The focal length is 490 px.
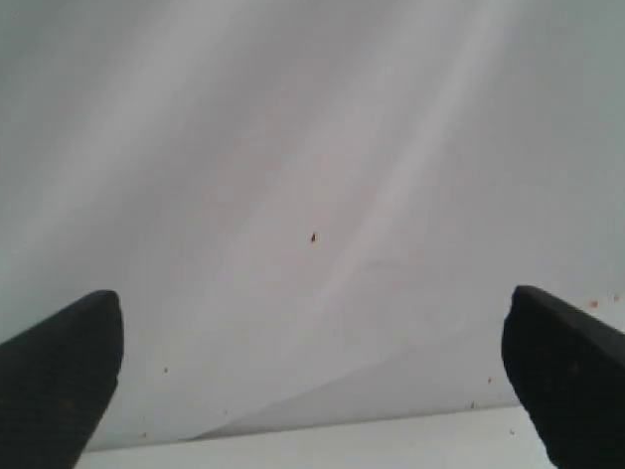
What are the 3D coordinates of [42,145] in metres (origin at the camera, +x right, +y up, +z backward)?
(-0.178, 0.059, -0.323)

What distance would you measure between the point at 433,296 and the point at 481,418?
151mm

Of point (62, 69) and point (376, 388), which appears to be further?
point (376, 388)

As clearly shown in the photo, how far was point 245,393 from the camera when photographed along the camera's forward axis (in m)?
0.443

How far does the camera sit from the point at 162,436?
1.449 ft

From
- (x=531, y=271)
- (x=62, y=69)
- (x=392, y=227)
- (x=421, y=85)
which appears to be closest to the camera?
(x=62, y=69)

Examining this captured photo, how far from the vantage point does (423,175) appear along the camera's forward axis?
1.291 feet

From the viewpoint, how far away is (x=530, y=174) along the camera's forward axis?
0.416 metres

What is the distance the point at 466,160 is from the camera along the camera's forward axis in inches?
15.62

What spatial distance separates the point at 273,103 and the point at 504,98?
18.2 centimetres

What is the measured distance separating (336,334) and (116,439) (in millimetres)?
208

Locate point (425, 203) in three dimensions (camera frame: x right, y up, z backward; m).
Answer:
(0.094, 0.026, -0.405)

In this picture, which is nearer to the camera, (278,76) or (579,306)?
(278,76)

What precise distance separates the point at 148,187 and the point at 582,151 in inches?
14.03

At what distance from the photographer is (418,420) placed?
19.31 inches

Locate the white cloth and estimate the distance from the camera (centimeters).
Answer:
(313, 144), 36.2 centimeters

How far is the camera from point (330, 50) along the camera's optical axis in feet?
1.103

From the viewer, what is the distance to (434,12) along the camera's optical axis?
341 mm
